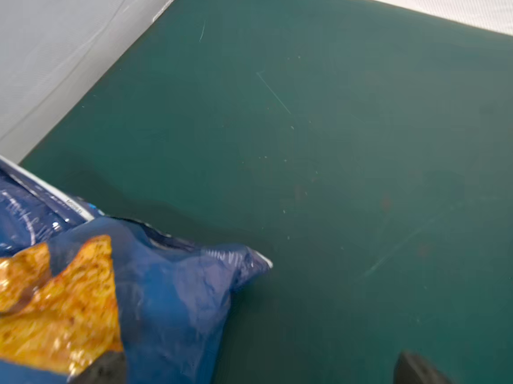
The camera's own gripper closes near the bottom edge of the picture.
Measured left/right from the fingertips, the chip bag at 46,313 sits 8 cm left.
